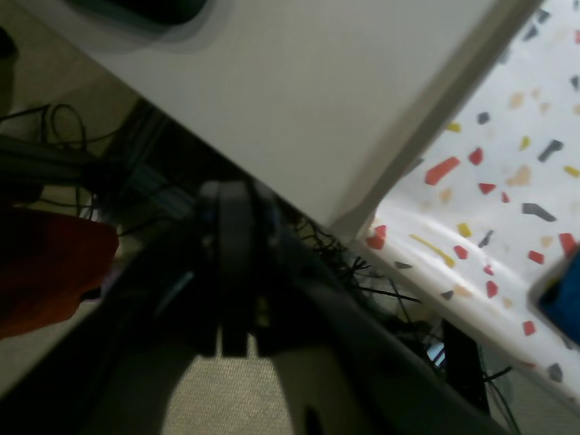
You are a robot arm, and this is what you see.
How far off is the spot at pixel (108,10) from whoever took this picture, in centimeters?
It's roughly 23.7 centimeters from the lens.
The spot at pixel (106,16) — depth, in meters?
Estimated at 0.238 meters.
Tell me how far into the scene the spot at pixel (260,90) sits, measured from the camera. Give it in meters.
Somewhere near 0.245 meters.
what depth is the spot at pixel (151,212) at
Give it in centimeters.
Depth: 98.0 centimeters.
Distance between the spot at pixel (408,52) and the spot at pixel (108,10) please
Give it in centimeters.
About 17.9 centimeters, straight-line.
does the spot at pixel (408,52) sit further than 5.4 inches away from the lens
Yes.
